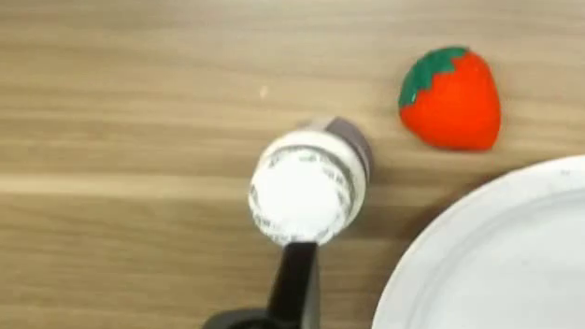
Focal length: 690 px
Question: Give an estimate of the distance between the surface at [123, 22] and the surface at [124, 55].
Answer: 1.6cm

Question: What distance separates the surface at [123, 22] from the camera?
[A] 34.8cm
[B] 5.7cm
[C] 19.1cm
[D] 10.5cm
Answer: [A]

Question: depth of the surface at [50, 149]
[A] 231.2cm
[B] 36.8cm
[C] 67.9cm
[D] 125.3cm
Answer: [B]

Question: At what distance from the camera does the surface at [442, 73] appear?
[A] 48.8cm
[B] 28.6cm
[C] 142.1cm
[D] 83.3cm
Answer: [B]

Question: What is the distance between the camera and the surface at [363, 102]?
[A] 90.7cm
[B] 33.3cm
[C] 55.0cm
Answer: [B]

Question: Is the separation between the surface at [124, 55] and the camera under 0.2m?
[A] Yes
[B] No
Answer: [B]

